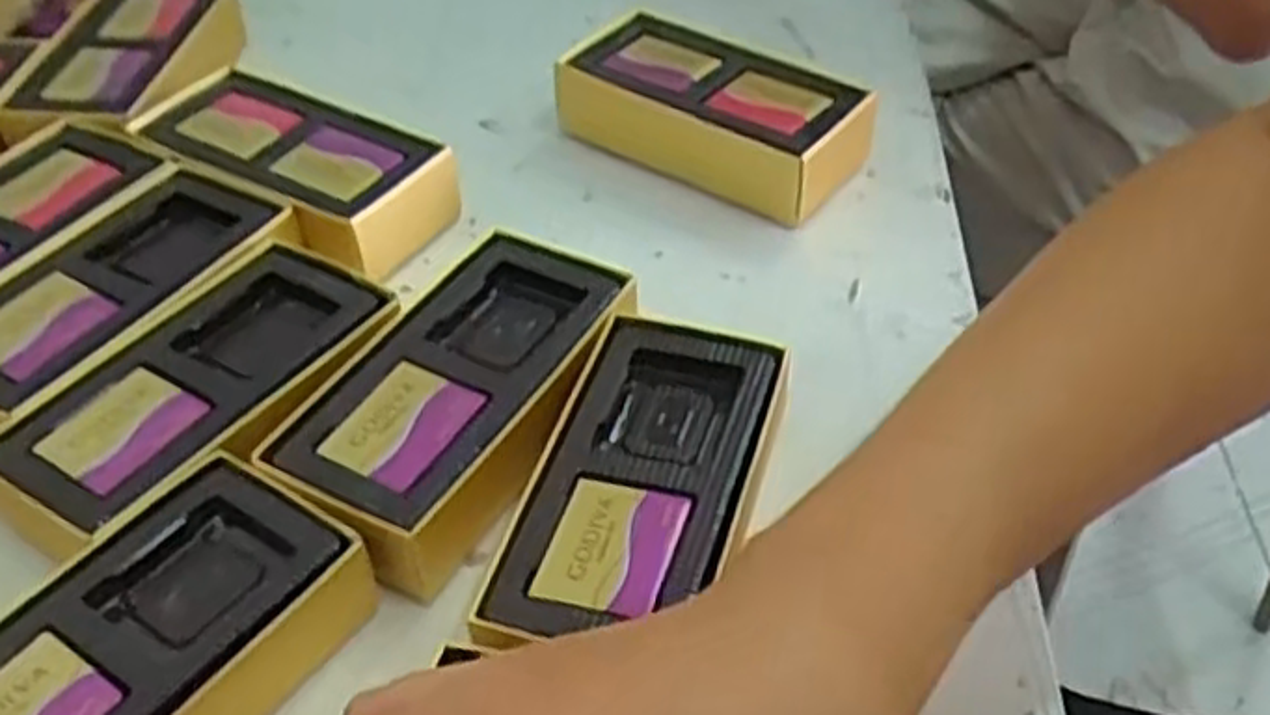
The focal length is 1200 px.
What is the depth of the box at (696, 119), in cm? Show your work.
Opposite edges: (560, 56), (860, 168)
Actual span ≈ 12.6 cm
Span in pixels = √((860 − 560)² + (168 − 56)²) = 320 px
Distance from the camera = focal length × actual span / span in pixels = 1200 × 12.6 / 320 = 47.2 cm
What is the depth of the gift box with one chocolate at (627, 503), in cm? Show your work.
Opposite edges: (670, 322), (518, 646)
Actual span ≈ 9.7 cm
Span in pixels = √((670 − 518)² + (646 − 322)²) = 358 px
Distance from the camera = focal length × actual span / span in pixels = 1200 × 9.7 / 358 = 32.5 cm
